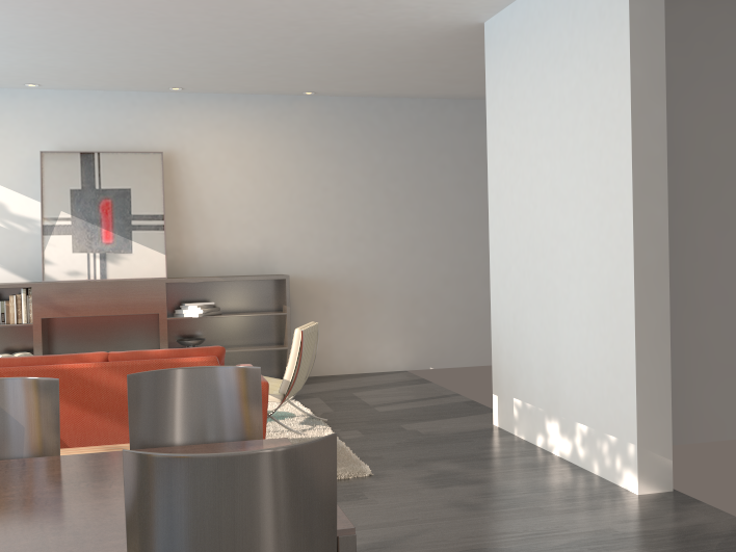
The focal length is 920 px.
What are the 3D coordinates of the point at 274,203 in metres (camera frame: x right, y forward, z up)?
(-1.03, 10.29, 0.81)

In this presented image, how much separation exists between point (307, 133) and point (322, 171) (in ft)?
1.47

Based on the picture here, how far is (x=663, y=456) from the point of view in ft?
16.6

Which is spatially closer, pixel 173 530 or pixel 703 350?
pixel 173 530

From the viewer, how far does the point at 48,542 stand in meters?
2.24

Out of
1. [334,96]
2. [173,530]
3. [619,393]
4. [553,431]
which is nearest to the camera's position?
[173,530]

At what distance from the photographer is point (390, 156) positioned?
1058 centimetres

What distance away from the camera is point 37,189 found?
32.0ft

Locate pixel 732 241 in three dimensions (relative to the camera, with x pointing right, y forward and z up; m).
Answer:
(2.55, 6.32, 0.24)

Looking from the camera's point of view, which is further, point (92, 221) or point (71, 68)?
point (92, 221)

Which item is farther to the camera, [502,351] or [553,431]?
[502,351]

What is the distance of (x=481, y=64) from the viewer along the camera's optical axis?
8775 mm

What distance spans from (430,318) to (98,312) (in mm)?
3699

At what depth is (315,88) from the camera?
993 cm

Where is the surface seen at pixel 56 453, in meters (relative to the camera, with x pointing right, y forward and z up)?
(-1.08, 3.27, -0.62)

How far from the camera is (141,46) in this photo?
25.6ft

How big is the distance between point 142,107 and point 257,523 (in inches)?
338

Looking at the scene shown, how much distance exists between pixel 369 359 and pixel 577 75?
557 centimetres

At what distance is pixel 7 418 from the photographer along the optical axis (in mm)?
3338

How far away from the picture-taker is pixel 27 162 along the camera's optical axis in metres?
9.71

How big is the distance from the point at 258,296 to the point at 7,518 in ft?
25.2

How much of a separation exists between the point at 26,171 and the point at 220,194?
197 centimetres

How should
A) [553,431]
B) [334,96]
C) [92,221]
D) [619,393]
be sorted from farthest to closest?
[334,96], [92,221], [553,431], [619,393]
